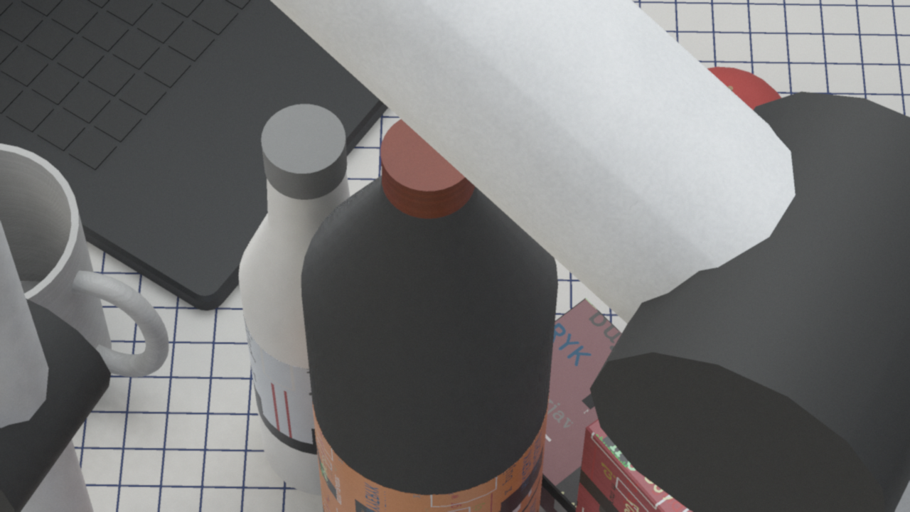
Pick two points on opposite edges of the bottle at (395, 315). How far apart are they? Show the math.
Actual span: about 8.5 cm
Edge pixels: (303, 315), (555, 315)
Apparent span = 555 - 303 = 252 px
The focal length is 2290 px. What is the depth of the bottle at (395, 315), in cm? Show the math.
Distance = focal length * actual span / apparent span = 2290 * 8.5 / 252 = 77.2 cm
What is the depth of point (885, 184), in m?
0.387
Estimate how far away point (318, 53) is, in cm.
110.5
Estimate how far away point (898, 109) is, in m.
1.105
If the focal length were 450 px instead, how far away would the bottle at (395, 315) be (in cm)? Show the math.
Distance = focal length * actual span / apparent span = 450 * 8.5 / 252 = 15.2 cm
